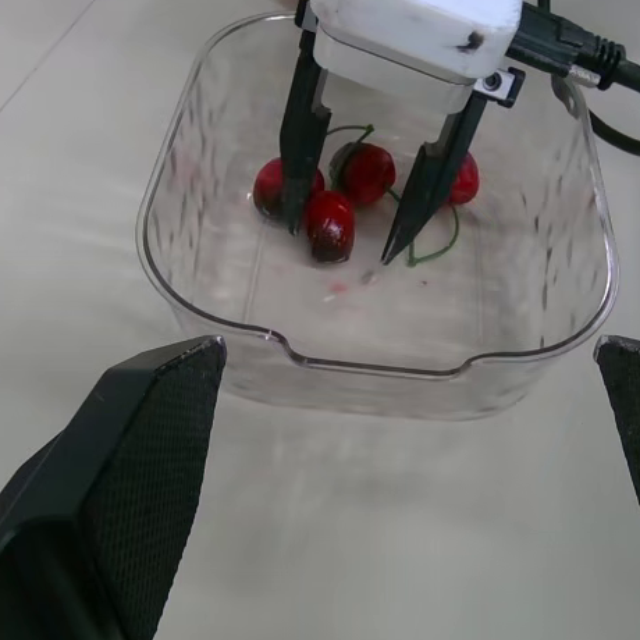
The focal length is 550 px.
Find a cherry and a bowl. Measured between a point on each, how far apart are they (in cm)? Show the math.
Cherry: pixel (327, 212), depth ≈ 23.4 cm
Bowl: pixel (448, 337), depth ≈ 24.1 cm
Gap across the image ≈ 7.5 cm
Depth gap = 24.1 − 23.4 = 0.7 cm
Straight-line distance = √(gap across the image² + depth gap²) = √(7.5² + 0.7²) = 7.5 cm
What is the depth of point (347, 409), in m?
0.219
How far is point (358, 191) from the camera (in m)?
0.259
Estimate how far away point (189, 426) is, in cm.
8.2
